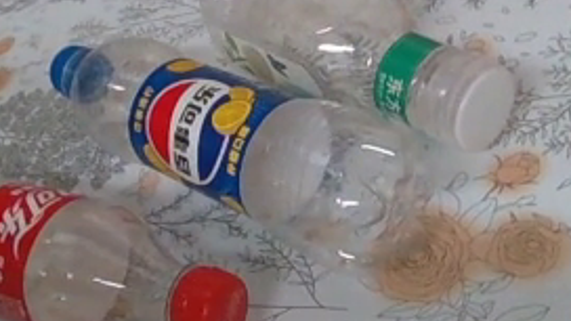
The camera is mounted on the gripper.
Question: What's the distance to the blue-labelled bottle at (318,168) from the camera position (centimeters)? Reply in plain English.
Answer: Depth: 31.3 centimetres.

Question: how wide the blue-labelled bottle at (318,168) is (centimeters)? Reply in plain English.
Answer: I'd estimate 5.1 centimetres.

